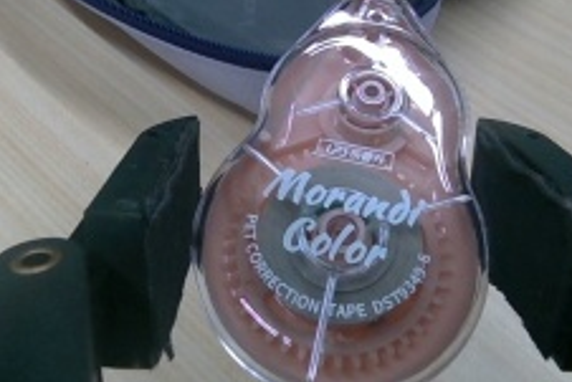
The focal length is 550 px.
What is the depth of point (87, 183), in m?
0.21
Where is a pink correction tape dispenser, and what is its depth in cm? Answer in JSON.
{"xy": [342, 249], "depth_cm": 8.3}
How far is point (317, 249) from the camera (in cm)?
8.4
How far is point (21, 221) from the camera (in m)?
0.20
